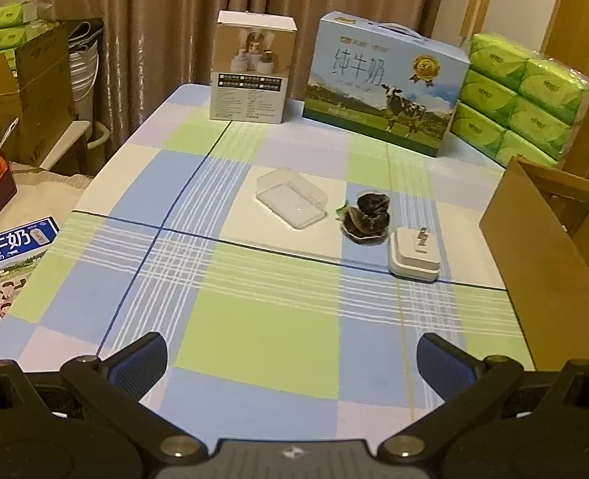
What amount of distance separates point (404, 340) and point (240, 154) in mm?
377

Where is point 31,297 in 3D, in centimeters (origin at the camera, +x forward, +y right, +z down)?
(33.5, -28.0, 6.1)

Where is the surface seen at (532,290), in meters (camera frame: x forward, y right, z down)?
(0.397, 0.288, 0.061)

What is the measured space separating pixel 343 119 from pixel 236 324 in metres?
0.48

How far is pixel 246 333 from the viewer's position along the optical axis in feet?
1.19

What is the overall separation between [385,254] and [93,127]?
61.58 inches

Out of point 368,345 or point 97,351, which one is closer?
point 97,351

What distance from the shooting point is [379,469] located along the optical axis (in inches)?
2.14

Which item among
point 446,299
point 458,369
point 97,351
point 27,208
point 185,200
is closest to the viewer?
point 458,369

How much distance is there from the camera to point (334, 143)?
66.7 centimetres

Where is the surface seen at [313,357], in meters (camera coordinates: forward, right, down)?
(0.352, 0.018, 0.112)

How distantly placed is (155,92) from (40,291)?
1465 mm

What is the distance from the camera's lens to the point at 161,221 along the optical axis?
457 millimetres

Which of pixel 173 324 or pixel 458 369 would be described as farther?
pixel 173 324

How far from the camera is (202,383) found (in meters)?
0.31

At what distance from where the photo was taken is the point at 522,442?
54mm

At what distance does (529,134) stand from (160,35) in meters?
1.45

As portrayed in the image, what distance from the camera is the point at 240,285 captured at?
0.41m

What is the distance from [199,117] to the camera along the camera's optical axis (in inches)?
26.21

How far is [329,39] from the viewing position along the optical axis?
614mm

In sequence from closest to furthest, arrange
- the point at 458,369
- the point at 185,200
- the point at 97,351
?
the point at 458,369, the point at 97,351, the point at 185,200

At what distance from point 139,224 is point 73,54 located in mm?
1162

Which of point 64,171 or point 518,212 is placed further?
point 64,171
